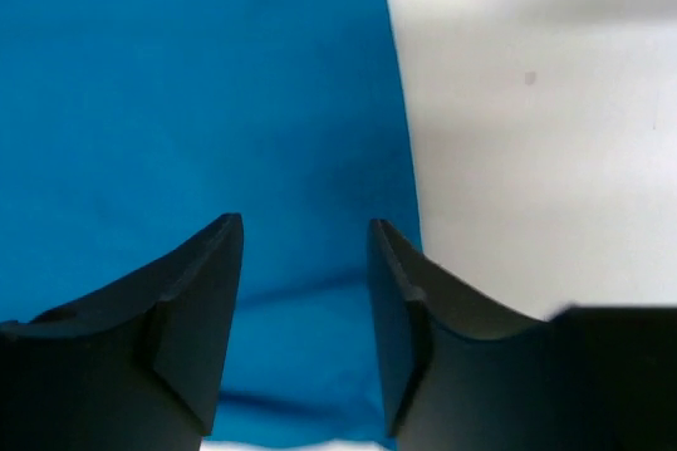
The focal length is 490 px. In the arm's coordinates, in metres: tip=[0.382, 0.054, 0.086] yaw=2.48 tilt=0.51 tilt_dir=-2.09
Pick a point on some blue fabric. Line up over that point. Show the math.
Blue fabric: pixel (157, 47)
Where the gripper would land: (325, 150)
Error right in the picture ≈ -0.071 m
Error up in the picture ≈ 0.045 m
Picture right, in the arm's axes = (cos(yaw), sin(yaw)) = (cos(2.48), sin(2.48)) = (-0.789, 0.614)
Picture up, in the arm's axes = (-sin(yaw), cos(yaw)) = (-0.614, -0.789)
Move = error right × picture right + error up × picture up = -0.071 × (-0.789, 0.614) + 0.045 × (-0.614, -0.789) = (0.028, -0.079) m
Target = tip + move = (0.382, 0.054) + (0.028, -0.079) = (0.410, -0.025) m
Distance to move = √(0.028² + (-0.079)²) = 0.084 m
Lined up before moving (within 0.02 m)? 0.084 ≥ 0.02, so no
